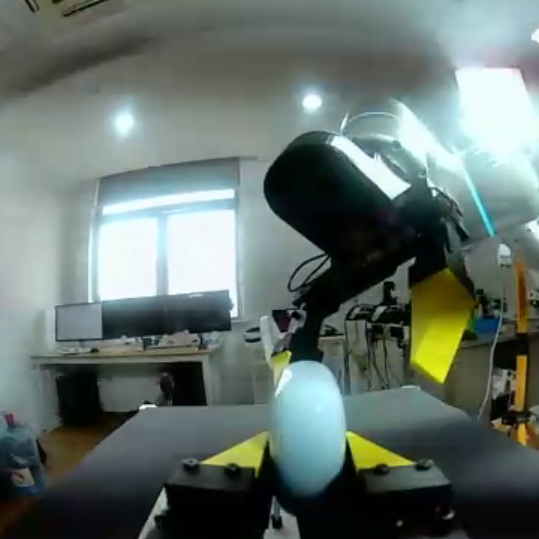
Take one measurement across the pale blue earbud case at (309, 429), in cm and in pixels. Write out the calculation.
Real span ≈ 2.7 cm
Edge pixels: (270, 429), (346, 429)
Span in the image = 346 − 270 = 76 px
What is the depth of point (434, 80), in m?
1.764
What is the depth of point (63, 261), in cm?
251.2
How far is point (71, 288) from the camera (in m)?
2.561
